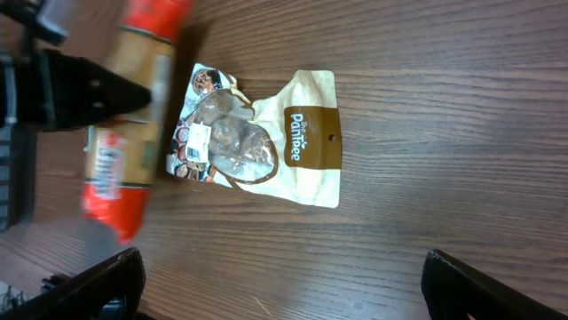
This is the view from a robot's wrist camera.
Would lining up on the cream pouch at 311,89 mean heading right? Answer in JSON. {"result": true}
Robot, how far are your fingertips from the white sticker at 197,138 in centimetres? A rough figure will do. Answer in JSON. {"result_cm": 29}
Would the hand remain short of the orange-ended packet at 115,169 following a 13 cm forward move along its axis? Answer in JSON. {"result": true}
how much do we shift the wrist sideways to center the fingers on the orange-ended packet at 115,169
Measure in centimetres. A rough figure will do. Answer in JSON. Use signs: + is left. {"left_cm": 20}
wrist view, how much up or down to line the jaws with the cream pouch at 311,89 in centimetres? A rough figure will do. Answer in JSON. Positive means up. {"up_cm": 1}
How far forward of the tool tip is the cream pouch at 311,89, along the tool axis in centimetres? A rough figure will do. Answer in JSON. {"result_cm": 25}
